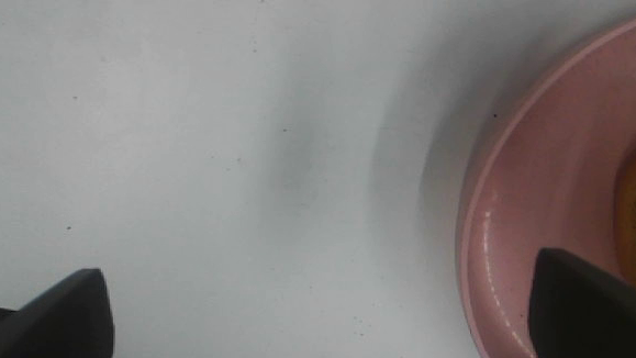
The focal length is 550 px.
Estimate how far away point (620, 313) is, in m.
0.097
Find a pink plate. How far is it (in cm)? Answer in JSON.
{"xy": [508, 243], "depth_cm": 25.8}
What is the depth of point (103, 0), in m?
0.231
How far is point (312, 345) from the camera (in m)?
0.264
